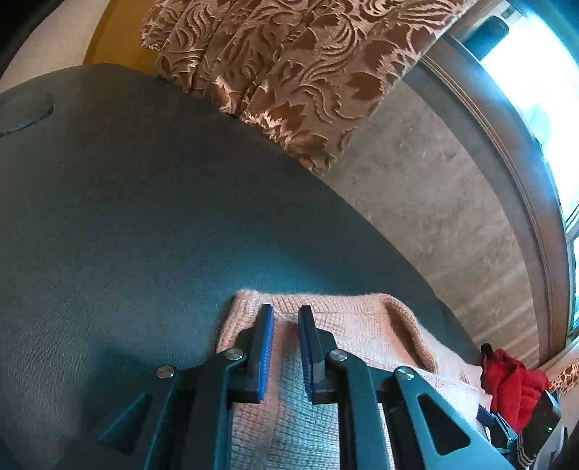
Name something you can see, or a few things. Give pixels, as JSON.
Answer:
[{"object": "red garment", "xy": [513, 386]}]

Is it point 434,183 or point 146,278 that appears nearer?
point 146,278

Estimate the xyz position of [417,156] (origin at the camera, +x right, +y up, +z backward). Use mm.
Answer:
(246, 174, -338)

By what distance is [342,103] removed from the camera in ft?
0.74

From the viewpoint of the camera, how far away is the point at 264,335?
90 mm

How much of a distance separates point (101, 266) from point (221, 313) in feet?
0.24

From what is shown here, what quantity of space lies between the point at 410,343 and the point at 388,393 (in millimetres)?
118

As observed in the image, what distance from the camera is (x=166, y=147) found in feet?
0.54

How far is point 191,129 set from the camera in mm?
200

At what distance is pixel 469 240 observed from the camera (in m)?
0.38

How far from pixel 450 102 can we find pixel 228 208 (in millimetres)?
418

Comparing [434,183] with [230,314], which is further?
[434,183]

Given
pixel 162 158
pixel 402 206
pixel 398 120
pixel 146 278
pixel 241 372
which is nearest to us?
pixel 241 372

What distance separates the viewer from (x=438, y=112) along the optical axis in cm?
27.3

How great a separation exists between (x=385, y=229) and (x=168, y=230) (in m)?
0.43

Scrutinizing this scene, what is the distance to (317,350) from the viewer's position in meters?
0.08

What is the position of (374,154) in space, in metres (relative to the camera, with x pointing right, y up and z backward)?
(0.165, 0.176, -0.368)

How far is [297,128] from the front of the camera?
267 millimetres
